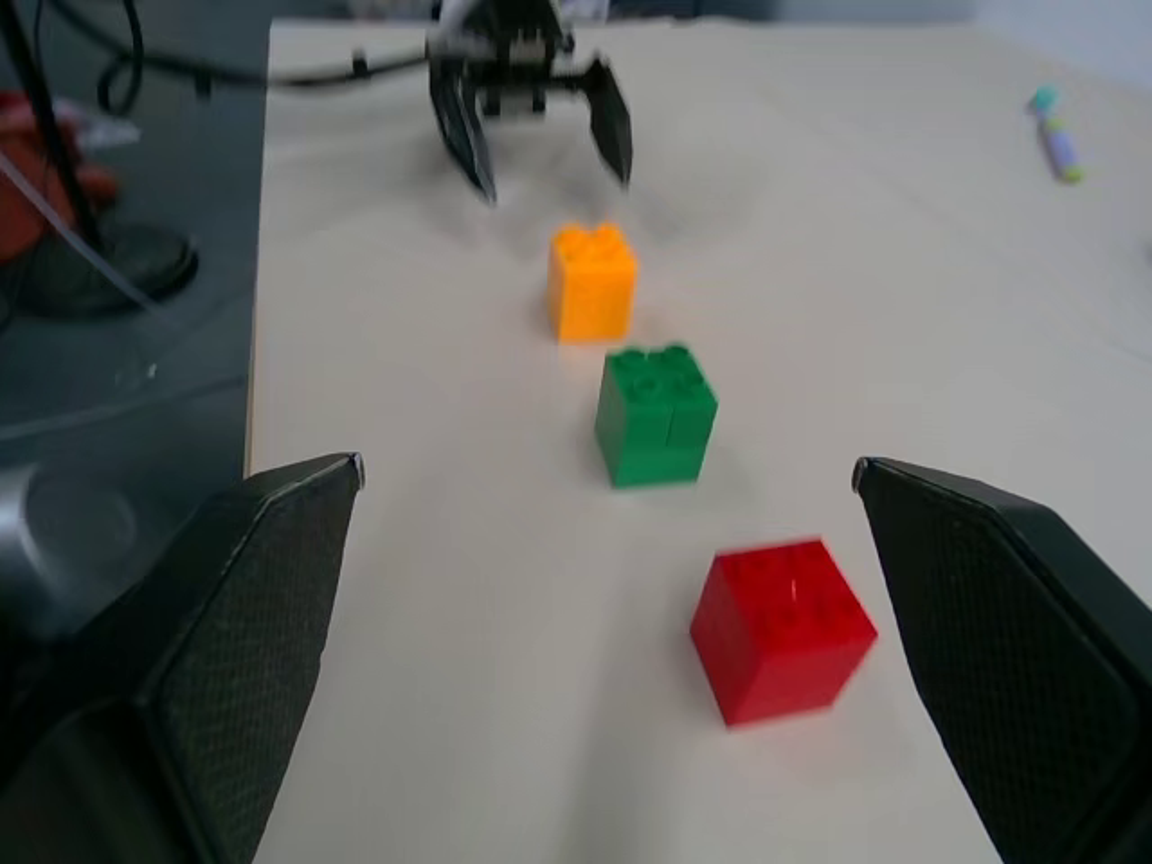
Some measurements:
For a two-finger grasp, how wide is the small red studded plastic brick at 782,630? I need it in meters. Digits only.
0.047
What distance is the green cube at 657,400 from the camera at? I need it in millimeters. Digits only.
227
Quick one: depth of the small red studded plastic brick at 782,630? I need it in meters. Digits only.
0.169
